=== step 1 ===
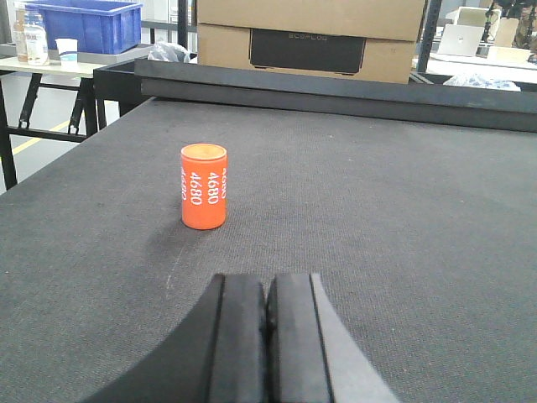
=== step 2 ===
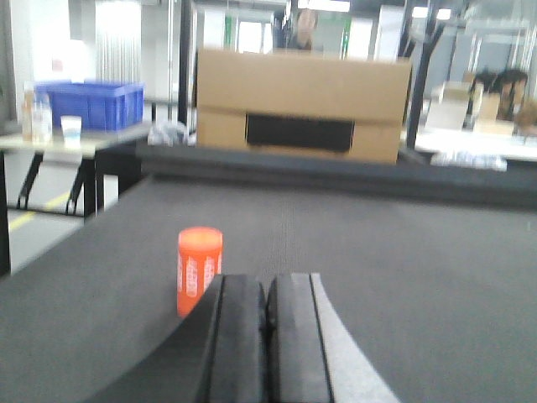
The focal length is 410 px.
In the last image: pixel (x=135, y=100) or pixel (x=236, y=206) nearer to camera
pixel (x=236, y=206)

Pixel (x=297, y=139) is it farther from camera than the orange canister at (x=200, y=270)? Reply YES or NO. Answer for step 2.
YES.

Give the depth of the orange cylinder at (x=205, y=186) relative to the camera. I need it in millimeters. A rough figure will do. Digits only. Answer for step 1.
408

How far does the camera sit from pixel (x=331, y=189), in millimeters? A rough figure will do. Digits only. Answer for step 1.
552

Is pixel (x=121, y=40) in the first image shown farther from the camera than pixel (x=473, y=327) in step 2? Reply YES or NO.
YES.

